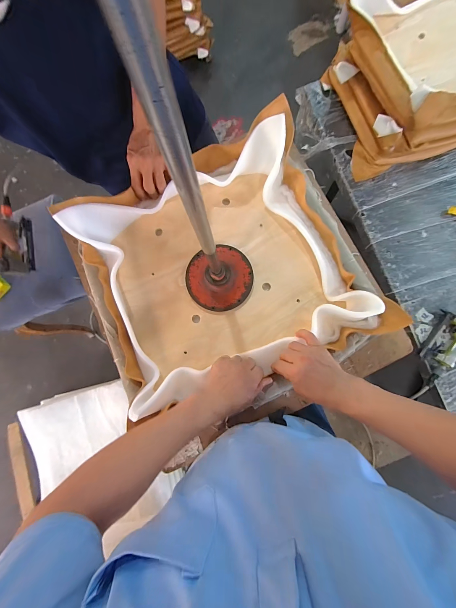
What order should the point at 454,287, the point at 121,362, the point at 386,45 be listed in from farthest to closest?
the point at 454,287 > the point at 386,45 > the point at 121,362

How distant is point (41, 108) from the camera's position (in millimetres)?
428

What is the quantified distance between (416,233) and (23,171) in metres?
2.35

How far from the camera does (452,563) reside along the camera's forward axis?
172 millimetres

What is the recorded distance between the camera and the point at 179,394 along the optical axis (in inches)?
21.12

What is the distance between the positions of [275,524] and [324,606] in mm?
62

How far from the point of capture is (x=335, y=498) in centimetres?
22.6

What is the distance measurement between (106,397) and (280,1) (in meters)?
2.85

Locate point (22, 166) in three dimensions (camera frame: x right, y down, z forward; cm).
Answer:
(-141.7, -95.0, 177.1)

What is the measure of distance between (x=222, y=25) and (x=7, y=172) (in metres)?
1.97

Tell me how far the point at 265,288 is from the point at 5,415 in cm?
232.3

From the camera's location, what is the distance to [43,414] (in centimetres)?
117.9

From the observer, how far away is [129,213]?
0.57 metres

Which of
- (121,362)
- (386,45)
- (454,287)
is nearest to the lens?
(121,362)

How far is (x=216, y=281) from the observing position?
1.714 feet

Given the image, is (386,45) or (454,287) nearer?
(386,45)

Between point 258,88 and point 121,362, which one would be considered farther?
point 258,88

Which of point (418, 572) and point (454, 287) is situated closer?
point (418, 572)

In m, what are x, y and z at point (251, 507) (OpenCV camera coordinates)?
(0.022, 0.192, 0.242)

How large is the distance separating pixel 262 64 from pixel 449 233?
210.4cm

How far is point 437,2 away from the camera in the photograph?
74.1cm

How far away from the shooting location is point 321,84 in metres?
0.96

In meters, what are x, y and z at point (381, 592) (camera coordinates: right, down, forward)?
(0.095, 0.179, 0.159)
